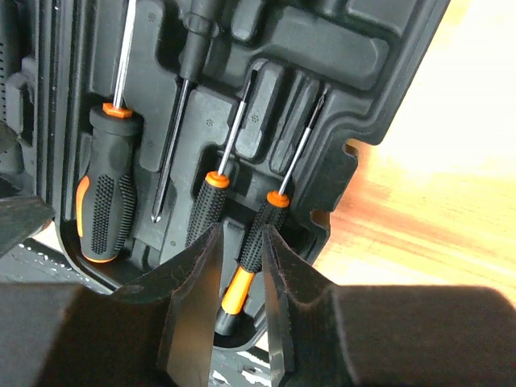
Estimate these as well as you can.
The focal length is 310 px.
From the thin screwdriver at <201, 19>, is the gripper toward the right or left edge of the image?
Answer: right
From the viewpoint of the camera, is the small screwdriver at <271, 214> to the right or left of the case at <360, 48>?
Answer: left
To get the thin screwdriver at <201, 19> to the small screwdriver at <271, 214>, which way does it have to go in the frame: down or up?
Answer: down
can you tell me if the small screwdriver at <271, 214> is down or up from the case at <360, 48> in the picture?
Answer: down
